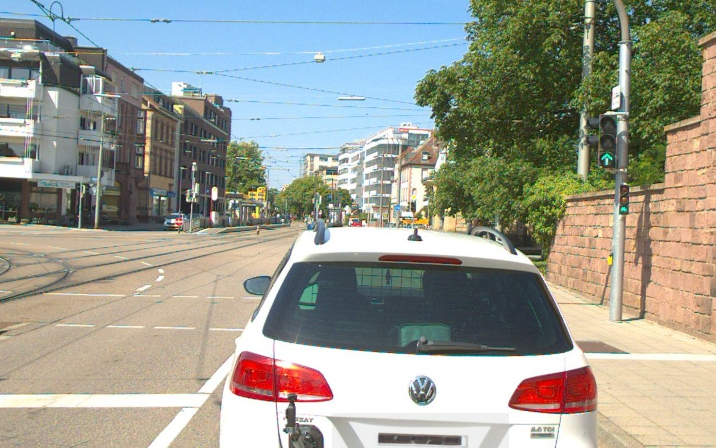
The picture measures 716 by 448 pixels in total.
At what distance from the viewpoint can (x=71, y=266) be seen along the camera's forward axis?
24815 millimetres

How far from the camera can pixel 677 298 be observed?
13585 millimetres

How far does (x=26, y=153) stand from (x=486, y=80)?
52.0 metres

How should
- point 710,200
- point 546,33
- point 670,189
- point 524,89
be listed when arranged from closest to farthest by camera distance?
point 710,200 < point 670,189 < point 546,33 < point 524,89

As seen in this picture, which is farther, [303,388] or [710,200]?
[710,200]

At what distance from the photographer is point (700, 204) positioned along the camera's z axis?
12593 mm

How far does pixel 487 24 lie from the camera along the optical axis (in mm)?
24669

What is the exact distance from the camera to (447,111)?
28.5 m

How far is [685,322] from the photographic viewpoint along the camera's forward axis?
13.1 meters

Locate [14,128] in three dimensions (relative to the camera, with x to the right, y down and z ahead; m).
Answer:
(-25.47, -6.79, 68.73)

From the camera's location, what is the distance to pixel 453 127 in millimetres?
29211

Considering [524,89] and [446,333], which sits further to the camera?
[524,89]

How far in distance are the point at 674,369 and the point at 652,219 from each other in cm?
613

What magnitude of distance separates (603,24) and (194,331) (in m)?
21.0

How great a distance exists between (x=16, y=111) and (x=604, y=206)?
61.5m

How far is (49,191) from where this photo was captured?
238ft

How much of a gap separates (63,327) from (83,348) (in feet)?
6.62

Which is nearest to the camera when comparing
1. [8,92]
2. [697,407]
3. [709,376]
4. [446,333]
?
[446,333]

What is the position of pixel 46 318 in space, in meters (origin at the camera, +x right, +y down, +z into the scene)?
(-4.34, 1.25, 12.93)

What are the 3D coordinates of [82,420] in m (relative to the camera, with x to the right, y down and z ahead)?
(-2.00, 1.36, 6.73)

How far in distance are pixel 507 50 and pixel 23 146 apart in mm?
60854

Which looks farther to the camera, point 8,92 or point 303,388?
point 8,92

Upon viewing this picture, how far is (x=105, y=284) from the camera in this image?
1937 centimetres
